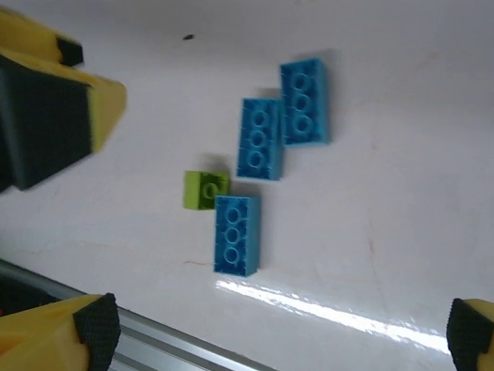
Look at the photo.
The side of the image the blue lego at column 305, row 126 must move toward to reach the small lime green lego at column 203, row 186 is the left.
The way the blue lego at column 305, row 126 must go, vertically in the frame, to land at the small lime green lego at column 203, row 186 is down.
The blue brick at column 237, row 212 reaches the small lime green lego at column 203, row 186 after moving, by the camera's directions, 28 mm to the left, 22 mm up and 0 mm back.
